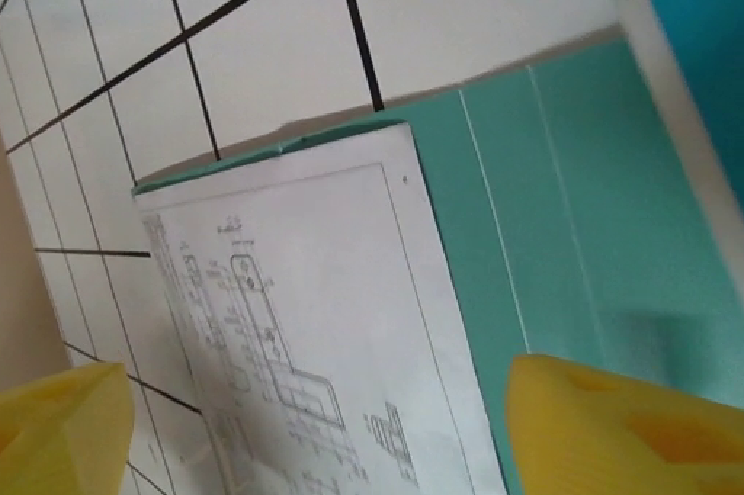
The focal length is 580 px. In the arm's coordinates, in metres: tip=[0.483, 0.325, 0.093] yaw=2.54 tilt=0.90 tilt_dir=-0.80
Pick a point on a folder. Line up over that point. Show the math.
Folder: at (522, 217)
Spot straight below the gripper: (552, 257)
Offset right in the image ≈ -0.009 m
Offset up in the image ≈ 0.008 m
Image right, in the arm's axes = (cos(yaw), sin(yaw)) = (cos(2.54), sin(2.54)) = (-0.824, 0.566)
Image up, in the arm's axes = (-sin(yaw), cos(yaw)) = (-0.566, -0.824)
Move = offset right * image right + offset up * image up = -0.009 * (-0.824, 0.566) + 0.008 * (-0.566, -0.824) = (0.003, -0.012) m
Goal = tip + move = (0.483, 0.325) + (0.003, -0.012) = (0.486, 0.313) m
Distance to move = sqrt(0.003^2 + (-0.012)^2) = 0.012 m
Lined up before moving (within 0.02 m)? 0.012 < 0.02, so yes
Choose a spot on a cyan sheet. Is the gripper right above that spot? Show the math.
Cyan sheet: at (725, 70)
Spot straight below the gripper: (552, 257)
Offset right in the image ≈ 0.028 m
Offset up in the image ≈ 0.047 m
Image right, in the arm's axes = (cos(yaw), sin(yaw)) = (cos(2.54), sin(2.54)) = (-0.824, 0.566)
Image up, in the arm's axes = (-sin(yaw), cos(yaw)) = (-0.566, -0.824)
Move = offset right * image right + offset up * image up = 0.028 * (-0.824, 0.566) + 0.047 * (-0.566, -0.824) = (-0.050, -0.023) m
Goal = tip + move = (0.483, 0.325) + (-0.050, -0.023) = (0.433, 0.302) m
Distance to move = sqrt((-0.050)^2 + (-0.023)^2) = 0.055 m
Lined up (within 0.02 m)? 0.055 >= 0.02, so no
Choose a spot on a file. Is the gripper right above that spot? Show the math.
File: at (318, 362)
Spot straight below the gripper: (552, 257)
Offset right in the image ≈ -0.088 m
Offset up in the image ≈ -0.076 m
Image right, in the arm's axes = (cos(yaw), sin(yaw)) = (cos(2.54), sin(2.54)) = (-0.824, 0.566)
Image up, in the arm's axes = (-sin(yaw), cos(yaw)) = (-0.566, -0.824)
Move = offset right * image right + offset up * image up = -0.088 * (-0.824, 0.566) + (-0.076) * (-0.566, -0.824) = (0.116, 0.013) m
Goal = tip + move = (0.483, 0.325) + (0.116, 0.013) = (0.599, 0.338) m
Distance to move = sqrt(0.116^2 + 0.013^2) = 0.117 m
Lined up (within 0.02 m)? 0.117 >= 0.02, so no
